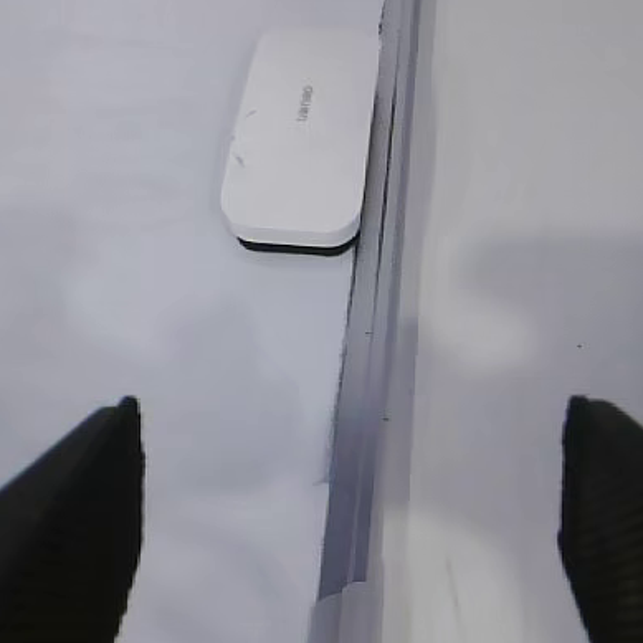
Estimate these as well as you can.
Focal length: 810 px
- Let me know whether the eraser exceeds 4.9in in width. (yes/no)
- no
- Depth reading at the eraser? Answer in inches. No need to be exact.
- 14in
